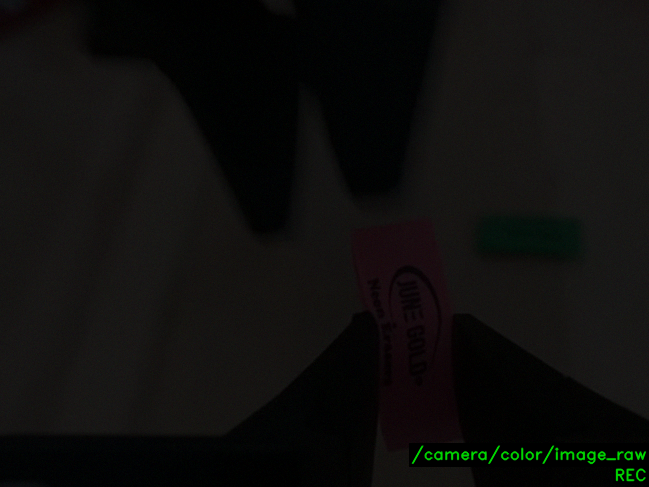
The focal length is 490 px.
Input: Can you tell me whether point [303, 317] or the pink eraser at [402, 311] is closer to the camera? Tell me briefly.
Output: Should be the pink eraser at [402, 311].
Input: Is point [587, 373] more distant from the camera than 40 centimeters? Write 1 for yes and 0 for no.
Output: 0
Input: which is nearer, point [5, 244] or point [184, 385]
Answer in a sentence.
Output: Point [184, 385] is the nearer one.
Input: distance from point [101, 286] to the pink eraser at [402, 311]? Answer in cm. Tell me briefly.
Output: Approximately 21.4 centimeters.
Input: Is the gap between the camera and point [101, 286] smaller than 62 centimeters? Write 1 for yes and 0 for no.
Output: 1
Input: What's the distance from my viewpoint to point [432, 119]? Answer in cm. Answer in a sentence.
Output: It's 27.7 centimeters away.
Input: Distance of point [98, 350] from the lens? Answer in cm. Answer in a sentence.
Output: It's 25.0 centimeters away.
